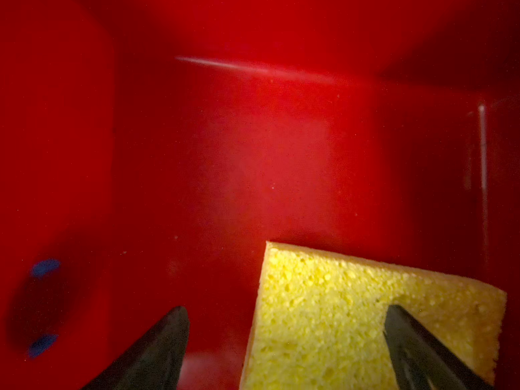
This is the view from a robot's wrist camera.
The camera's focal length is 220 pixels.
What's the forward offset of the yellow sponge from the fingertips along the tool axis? 0.006 m
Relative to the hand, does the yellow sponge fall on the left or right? Right
